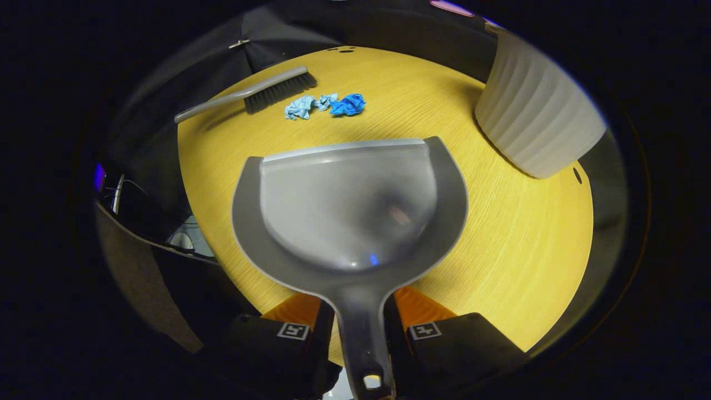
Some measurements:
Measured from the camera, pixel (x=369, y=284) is 5.0 inches away.
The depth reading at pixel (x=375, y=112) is 8.8 inches.
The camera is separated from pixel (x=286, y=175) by 7.1 inches.
